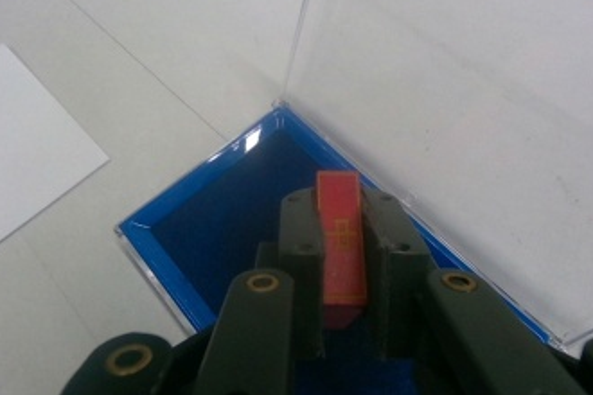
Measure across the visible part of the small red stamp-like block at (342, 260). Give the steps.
Actual size ≈ 4.1 cm
Endpoints: (337, 172), (346, 326)
Size in the image = sqrt((346 - 337)^2 + (326 - 172)^2) = 154 px
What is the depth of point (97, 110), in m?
0.192
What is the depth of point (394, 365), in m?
0.123
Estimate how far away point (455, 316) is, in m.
0.062
